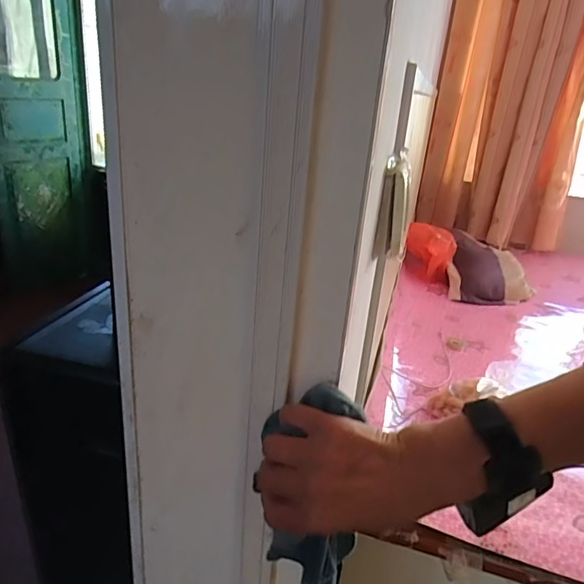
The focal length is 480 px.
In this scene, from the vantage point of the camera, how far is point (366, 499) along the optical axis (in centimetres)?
32.2

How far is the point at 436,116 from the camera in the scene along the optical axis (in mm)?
2198

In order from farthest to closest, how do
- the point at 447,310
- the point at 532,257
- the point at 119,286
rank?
the point at 532,257 → the point at 447,310 → the point at 119,286

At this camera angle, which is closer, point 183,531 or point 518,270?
point 183,531

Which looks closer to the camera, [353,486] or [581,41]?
[353,486]

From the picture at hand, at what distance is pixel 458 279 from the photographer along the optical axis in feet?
5.643

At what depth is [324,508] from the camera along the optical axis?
12.66 inches

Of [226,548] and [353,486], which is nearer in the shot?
[353,486]

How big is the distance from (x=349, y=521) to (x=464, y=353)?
1059 millimetres

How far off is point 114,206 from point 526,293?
1667mm

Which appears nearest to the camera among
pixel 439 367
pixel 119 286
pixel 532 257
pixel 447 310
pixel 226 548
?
pixel 119 286

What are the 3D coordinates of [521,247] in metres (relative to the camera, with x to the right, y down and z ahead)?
(1.040, -0.204, 2.187)

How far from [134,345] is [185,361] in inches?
1.96

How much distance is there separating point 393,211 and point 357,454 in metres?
0.230

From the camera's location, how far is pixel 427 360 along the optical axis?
1.194 meters

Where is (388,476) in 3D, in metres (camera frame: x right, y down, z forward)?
(0.065, 0.125, 0.326)

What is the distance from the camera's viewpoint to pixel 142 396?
17.32 inches

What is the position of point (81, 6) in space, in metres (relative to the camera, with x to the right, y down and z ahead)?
(-0.195, -0.263, 0.445)

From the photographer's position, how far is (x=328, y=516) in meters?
0.322

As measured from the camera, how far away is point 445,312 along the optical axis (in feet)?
5.037

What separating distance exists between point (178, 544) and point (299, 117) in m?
0.437

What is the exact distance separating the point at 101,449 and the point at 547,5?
2.031 meters

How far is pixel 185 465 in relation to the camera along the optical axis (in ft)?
1.502
